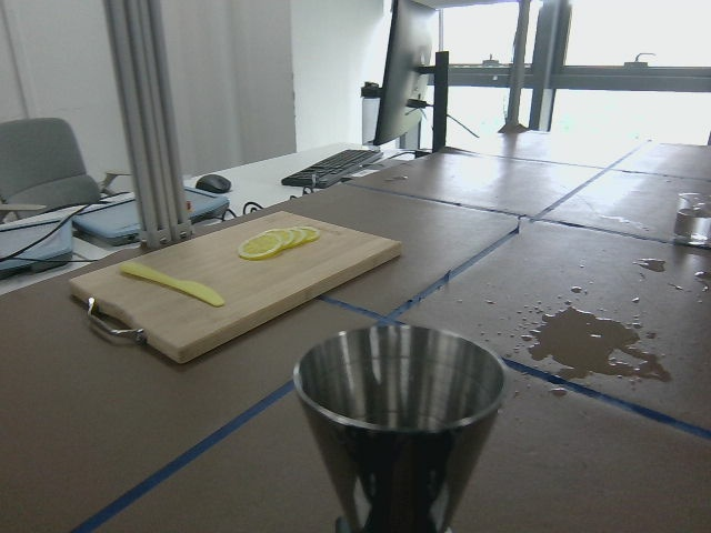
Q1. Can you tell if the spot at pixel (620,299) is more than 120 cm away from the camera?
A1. no

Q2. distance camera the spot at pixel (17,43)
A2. 215 cm

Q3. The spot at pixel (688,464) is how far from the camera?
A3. 34 cm

